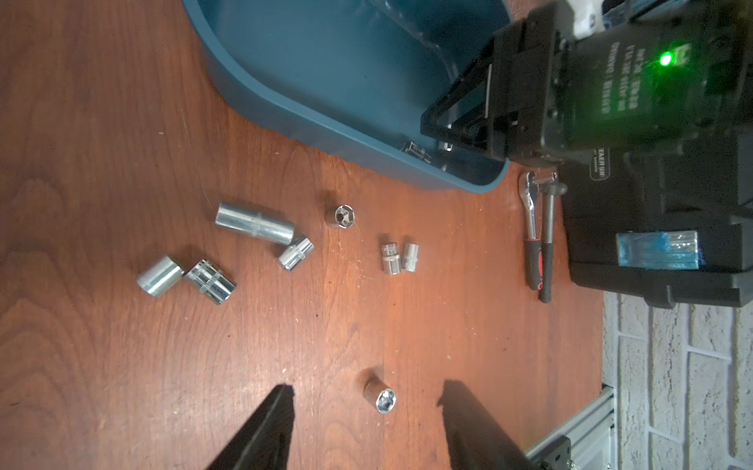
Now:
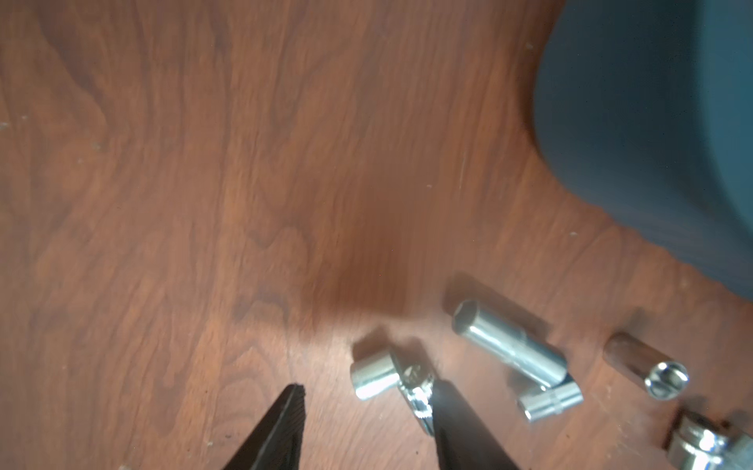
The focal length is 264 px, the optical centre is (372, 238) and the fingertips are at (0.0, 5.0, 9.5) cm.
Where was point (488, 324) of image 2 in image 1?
[228, 210]
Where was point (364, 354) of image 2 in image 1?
[147, 267]
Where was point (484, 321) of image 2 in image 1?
[225, 209]
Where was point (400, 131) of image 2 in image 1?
[121, 97]
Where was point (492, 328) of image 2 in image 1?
[232, 212]
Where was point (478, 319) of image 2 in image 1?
[220, 208]
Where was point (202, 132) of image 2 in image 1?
out of view
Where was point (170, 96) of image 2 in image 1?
out of view
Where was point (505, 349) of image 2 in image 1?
[248, 226]
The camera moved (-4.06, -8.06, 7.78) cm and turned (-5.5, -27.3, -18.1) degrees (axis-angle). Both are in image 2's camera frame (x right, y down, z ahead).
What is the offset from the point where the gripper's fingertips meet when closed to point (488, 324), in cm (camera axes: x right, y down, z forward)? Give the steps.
Match in image 1: (228, 210)
Lens distortion: small
Corrected for the turn = (228, 210) rotated by (5.5, 27.3, 18.1) degrees = (380, 168)
Parallax in y = 168 - 324 = -156 px
Pixels from centre = 168 - 238 = -70 px
Depth = (focal length * move down - pixels from centre * move ahead) / parallax = (264 * (-8.06) - (-70) * 7.78) / (-156) = (-2127.84 - (-544.6)) / (-156) = -1583.24 / (-156) = 10.1 cm
Right of the camera: about 4.4 cm
Down from the camera: about 3.1 cm
From the fingertips = (right, down, depth) - fingertips = (4.4, 3.1, 10.1) - (0.0, 5.0, 9.5) = (4.4, -1.9, 0.6) cm
Is that point where the fingertips would close? maybe
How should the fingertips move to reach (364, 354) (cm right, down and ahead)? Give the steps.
Match in image 1: (147, 267)
Lens distortion: small
Corrected for the turn = (147, 267) rotated by (5.5, 27.3, 18.1) degrees = (314, 199)
Parallax in y = 199 - 354 = -155 px
Pixels from centre = 199 - 238 = -39 px
Depth = (focal length * move down - pixels from centre * move ahead) / parallax = (264 * (-8.06) - (-39) * 7.78) / (-155) = (-2127.84 - (-303.42)) / (-155) = -1824.42 / (-155) = 11.8 cm
Right of the camera: about -0.3 cm
Down from the camera: about 4.9 cm
From the fingertips = (right, down, depth) - fingertips = (-0.3, 4.9, 11.8) - (0.0, 5.0, 9.5) = (-0.3, -0.1, 2.3) cm
Is that point where the fingertips would close? no
